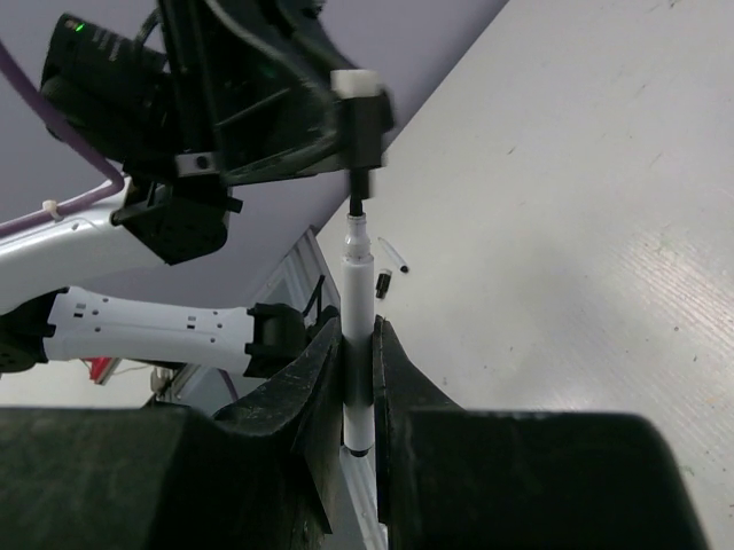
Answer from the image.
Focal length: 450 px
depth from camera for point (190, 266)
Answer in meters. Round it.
0.78 m or so.
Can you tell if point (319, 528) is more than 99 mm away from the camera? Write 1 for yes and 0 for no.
0
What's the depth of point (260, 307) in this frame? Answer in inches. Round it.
Close to 21 in.
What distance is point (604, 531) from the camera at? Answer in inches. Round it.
Maybe 1 in.
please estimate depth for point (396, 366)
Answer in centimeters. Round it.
Depth: 10 cm.
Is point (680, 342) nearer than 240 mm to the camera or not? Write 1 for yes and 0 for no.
0
